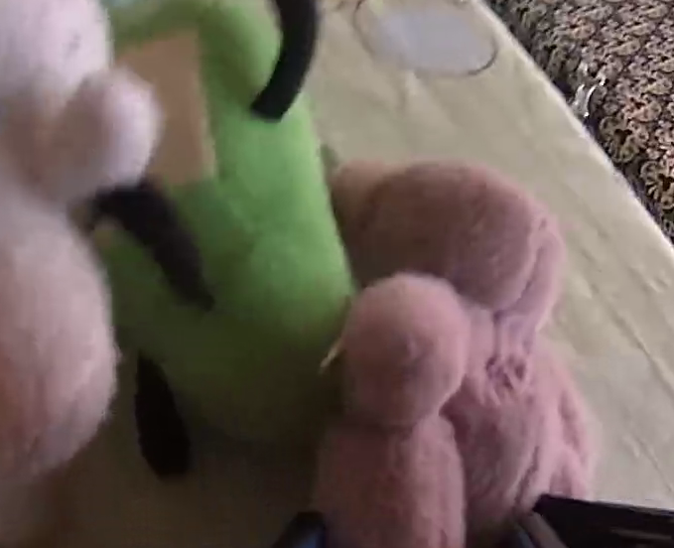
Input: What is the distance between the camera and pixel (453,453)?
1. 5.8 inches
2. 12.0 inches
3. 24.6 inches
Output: 1.
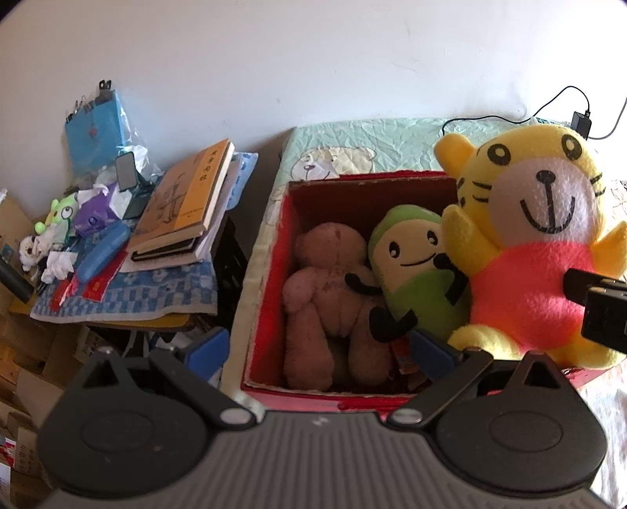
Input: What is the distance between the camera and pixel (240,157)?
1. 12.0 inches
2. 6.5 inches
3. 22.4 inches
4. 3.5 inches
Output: 3.
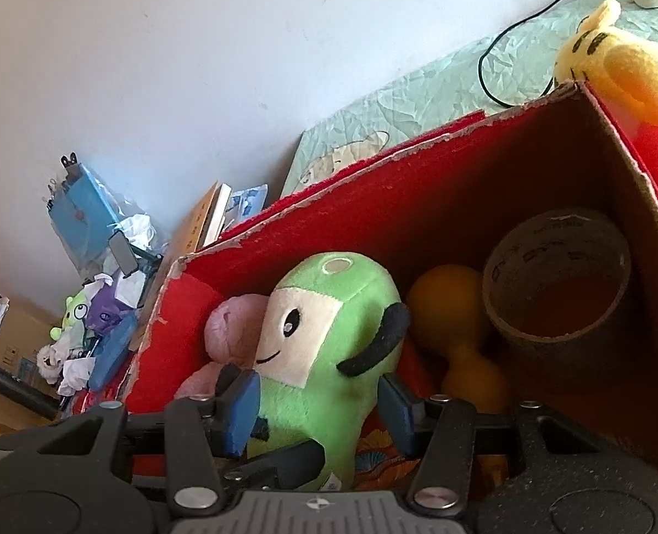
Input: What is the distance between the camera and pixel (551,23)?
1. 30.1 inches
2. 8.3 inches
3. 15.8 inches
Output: 3.
